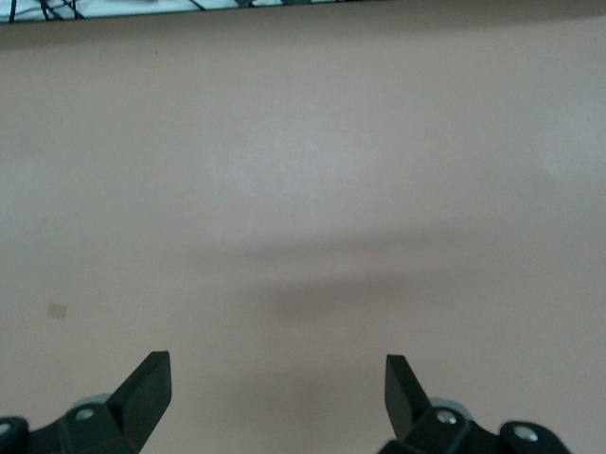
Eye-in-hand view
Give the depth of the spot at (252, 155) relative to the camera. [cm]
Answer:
58.5 centimeters
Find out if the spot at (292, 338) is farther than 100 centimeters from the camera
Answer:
no
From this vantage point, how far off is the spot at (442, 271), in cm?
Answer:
60.1 centimeters
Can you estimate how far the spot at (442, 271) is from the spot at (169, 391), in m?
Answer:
0.530 meters
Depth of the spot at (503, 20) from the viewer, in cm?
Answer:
56.8 centimeters
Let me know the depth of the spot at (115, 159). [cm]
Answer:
58.5 centimeters
